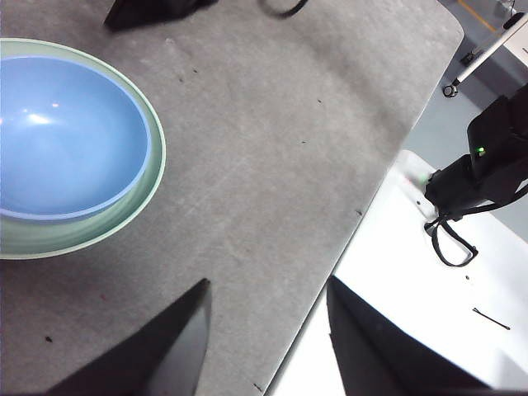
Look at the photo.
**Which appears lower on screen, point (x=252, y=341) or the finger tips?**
point (x=252, y=341)

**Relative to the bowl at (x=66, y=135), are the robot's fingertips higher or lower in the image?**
lower

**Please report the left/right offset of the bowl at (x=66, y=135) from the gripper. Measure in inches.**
left 6.8 inches

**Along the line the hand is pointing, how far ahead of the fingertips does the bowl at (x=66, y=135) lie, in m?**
0.210 metres

